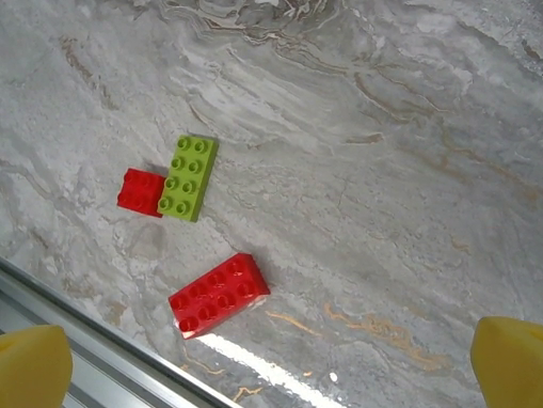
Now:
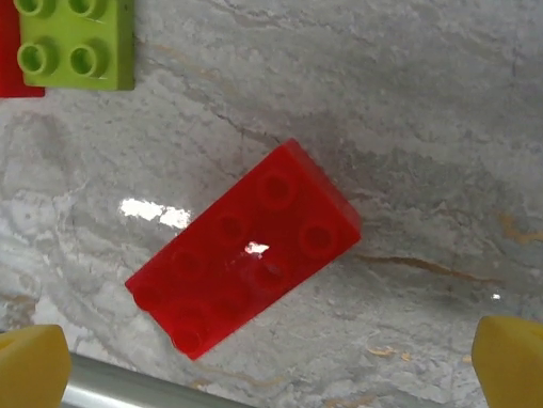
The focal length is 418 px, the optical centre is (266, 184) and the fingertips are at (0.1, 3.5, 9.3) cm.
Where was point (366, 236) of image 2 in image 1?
[271, 303]
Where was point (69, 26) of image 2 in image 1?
[180, 195]
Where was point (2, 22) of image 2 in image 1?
[157, 189]
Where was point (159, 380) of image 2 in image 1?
[163, 363]
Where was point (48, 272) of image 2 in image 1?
[135, 295]
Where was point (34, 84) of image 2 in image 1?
[160, 212]
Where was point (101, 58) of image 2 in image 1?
[187, 208]
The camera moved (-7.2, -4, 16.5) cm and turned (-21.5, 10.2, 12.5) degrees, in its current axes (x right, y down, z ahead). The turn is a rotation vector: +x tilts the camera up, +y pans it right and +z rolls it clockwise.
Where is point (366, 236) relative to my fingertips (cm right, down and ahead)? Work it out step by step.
Match in image 1: (271, 303)
Lens distortion: small
Without the rotation = (271, 303) rotated by (21.5, -10.2, -12.5) degrees = (205, 148)
Shift in x = 205 - 366 = -161 px
Pixels from centre = 205 - 266 = -61 px
Depth = (focal length * move right - pixels from centre * move ahead) / shift = (418 * (-7.2) - (-61) * 16.5) / (-161) = (-3009.6 - (-1006.5)) / (-161) = -2003.1 / (-161) = 12.4 cm
Right of the camera = (x - centre x) * depth / focal length = (366 - 266) * 12.4 / 418 = 3.0 cm
Down from the camera = (y - centre y) * depth / focal length = (236 - 184) * 12.4 / 418 = 1.5 cm
Offset = (right, down, depth) - fingertips = (3.0, 1.5, 12.4) - (0.1, 3.5, 9.3) = (2.9, -2.0, 3.1) cm
Between the fingers? no
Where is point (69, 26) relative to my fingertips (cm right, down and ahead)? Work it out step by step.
Match in image 1: (180, 195)
Lens distortion: small, but the point shifts too little to triangulate reliably
Depth by eye ≈ 11.8 cm
Right of the camera = (x - centre x) * depth / focal length = (69 - 266) * 11.8 / 418 = -5.6 cm
Down from the camera = (y - centre y) * depth / focal length = (26 - 184) * 11.8 / 418 = -4.5 cm
Offset = (right, down, depth) - fingertips = (-5.6, -4.5, 11.8) - (0.1, 3.5, 9.3) = (-5.7, -8.0, 2.5) cm
Between the fingers? no
